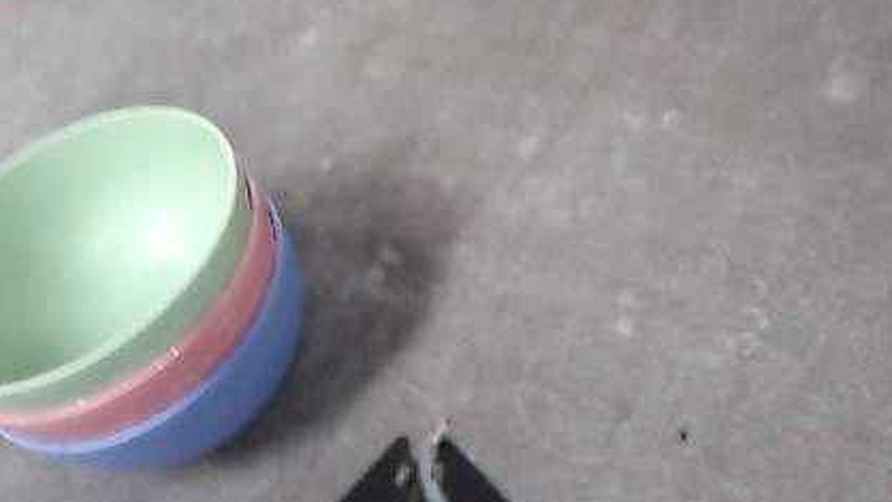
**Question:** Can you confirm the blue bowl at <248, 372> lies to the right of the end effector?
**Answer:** no

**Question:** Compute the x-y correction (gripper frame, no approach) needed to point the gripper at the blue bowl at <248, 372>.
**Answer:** left 7.1 cm, then down 10.8 cm

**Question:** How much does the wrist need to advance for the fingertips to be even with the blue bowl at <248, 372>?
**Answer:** 23.7 cm

